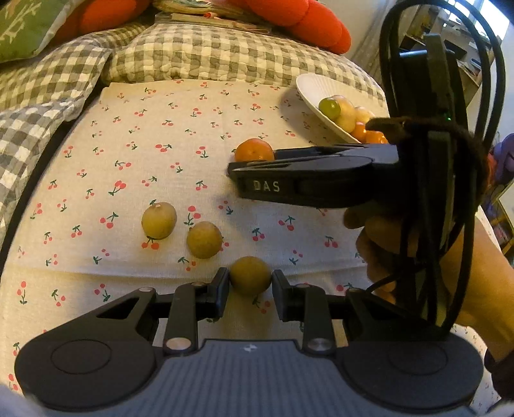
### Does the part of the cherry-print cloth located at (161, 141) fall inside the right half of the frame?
No.

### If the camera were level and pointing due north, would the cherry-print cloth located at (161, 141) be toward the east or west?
West.

